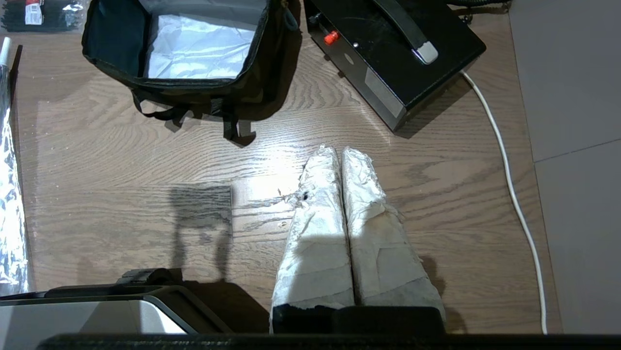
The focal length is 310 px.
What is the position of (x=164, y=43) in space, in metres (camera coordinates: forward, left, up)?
(0.682, 0.321, 0.294)

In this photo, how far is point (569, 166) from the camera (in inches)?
20.26

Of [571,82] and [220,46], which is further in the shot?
[220,46]

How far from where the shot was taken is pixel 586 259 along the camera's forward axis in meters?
0.501

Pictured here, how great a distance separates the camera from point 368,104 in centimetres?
64.0

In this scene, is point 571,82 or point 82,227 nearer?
point 571,82

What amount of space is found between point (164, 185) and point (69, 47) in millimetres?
400

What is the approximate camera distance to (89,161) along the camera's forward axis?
2.181 ft

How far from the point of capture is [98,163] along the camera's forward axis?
663 millimetres

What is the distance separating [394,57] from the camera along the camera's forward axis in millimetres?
496

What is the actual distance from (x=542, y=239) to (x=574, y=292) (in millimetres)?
98

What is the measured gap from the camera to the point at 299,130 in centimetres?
64.2

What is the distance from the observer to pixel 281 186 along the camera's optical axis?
629 mm

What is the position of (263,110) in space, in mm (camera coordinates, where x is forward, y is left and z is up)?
(654, 100, 140)

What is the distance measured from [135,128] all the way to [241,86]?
30.5 centimetres

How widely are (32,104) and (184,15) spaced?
15.53 inches

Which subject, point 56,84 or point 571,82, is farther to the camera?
point 56,84
